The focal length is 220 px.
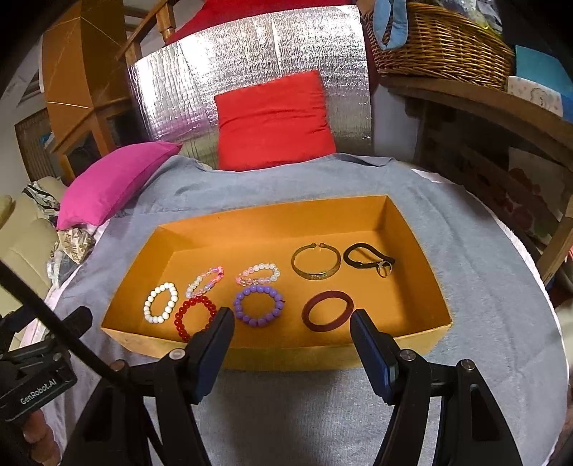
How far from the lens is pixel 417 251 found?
201mm

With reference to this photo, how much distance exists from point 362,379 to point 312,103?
2.566 ft

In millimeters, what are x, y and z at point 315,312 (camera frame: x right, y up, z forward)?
(27, -64, 228)

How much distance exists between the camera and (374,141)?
82.3 centimetres

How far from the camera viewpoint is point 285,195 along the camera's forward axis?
1.407 feet

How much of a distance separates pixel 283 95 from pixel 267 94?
60mm

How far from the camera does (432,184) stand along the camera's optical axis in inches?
15.18

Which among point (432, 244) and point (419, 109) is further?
point (419, 109)

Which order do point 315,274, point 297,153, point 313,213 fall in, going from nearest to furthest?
1. point 315,274
2. point 313,213
3. point 297,153

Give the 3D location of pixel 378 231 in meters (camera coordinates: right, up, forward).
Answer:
(0.131, 0.032, 0.310)

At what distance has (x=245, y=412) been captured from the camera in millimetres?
163

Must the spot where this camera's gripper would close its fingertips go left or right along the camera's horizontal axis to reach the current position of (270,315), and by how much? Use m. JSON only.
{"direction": "left", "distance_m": 0.021}

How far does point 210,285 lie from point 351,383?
0.205m

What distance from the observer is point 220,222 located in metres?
0.314

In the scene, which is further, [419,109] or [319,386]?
[419,109]

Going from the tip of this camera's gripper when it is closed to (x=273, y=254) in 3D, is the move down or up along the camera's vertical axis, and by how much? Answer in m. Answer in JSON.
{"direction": "up", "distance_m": 0.034}

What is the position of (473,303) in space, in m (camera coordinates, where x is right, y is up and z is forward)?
(0.225, -0.061, 0.194)

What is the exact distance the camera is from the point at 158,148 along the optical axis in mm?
535

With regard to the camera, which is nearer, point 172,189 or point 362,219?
point 362,219

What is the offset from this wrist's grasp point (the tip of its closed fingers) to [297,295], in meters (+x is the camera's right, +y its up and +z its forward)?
(0.008, -0.012, 0.121)

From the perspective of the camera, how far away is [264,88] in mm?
641

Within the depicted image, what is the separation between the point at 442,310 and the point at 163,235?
395mm

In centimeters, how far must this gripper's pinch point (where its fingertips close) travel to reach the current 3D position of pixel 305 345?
9.2

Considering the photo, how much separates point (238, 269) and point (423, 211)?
0.314 m

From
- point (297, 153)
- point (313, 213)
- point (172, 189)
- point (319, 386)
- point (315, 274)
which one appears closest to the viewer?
point (319, 386)

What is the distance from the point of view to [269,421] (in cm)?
15.4

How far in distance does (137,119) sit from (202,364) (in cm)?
114.0
